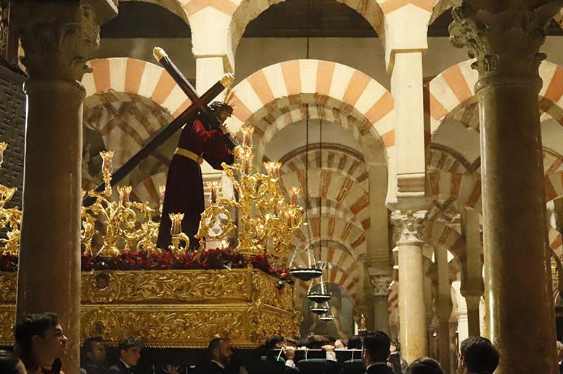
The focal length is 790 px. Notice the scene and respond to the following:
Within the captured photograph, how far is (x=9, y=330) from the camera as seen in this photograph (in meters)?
5.59

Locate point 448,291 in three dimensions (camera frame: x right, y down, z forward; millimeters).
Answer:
(3695, 2300, 17420)

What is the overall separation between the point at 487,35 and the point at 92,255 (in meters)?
3.15

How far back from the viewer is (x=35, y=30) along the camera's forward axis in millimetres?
4604

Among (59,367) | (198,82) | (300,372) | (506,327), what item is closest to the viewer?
(59,367)

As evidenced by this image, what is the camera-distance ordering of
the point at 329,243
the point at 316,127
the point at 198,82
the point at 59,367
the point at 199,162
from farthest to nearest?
the point at 329,243, the point at 316,127, the point at 198,82, the point at 199,162, the point at 59,367

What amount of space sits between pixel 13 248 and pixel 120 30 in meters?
8.10

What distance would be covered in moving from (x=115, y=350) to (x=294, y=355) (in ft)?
4.08

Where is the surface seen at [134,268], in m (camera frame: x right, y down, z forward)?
(-1.05, 0.59, 5.68)

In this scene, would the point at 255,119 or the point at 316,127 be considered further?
the point at 316,127

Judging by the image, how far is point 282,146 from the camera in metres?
15.7

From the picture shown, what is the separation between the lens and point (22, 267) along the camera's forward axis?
4.33m

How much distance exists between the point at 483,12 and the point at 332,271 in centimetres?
1813

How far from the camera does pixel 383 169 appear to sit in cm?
1294

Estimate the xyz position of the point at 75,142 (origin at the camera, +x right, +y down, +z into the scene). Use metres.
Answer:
(-1.18, -0.25, 4.57)

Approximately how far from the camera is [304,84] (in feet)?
33.6

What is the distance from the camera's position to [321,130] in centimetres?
1562

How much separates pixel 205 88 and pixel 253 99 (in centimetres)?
93

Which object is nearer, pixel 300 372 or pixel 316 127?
pixel 300 372

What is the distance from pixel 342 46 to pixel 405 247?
15.8 feet

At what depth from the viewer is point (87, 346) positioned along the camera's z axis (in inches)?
201

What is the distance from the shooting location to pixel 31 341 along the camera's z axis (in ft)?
9.13

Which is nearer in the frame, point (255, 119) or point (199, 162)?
point (199, 162)
